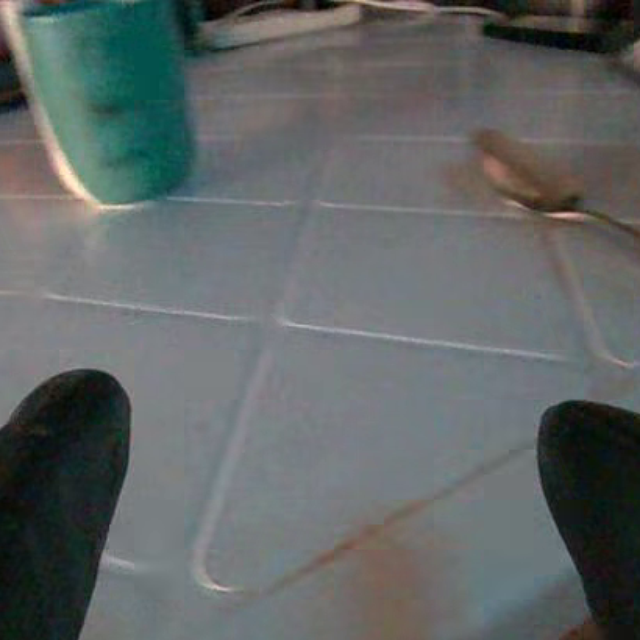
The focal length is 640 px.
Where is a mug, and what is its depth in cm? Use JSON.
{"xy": [105, 94], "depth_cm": 29.5}
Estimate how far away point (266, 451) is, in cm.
18.3
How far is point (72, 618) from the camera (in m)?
0.08
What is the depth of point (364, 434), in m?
0.18
